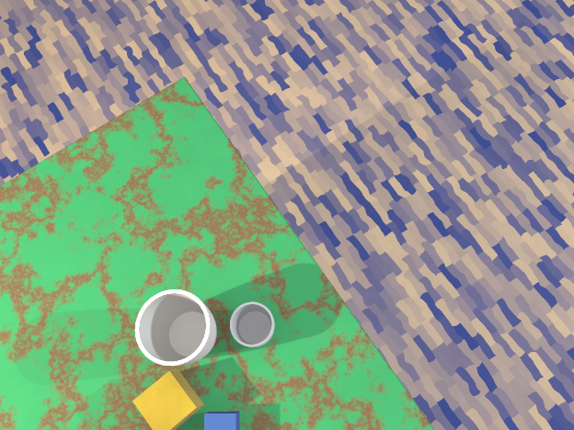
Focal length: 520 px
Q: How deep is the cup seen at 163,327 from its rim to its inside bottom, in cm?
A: 9
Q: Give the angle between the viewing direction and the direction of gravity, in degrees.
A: 17
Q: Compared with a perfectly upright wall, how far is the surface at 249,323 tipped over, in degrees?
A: 90
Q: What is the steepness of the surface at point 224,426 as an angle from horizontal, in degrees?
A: 0
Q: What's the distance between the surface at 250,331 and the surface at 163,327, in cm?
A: 10
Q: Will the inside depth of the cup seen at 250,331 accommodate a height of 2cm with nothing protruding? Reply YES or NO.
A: YES
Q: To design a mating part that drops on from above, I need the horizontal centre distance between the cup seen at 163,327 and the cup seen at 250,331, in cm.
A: 8
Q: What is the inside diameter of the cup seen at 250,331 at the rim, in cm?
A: 4
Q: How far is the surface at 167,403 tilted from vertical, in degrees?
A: 90
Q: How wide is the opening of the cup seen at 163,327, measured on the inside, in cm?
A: 7
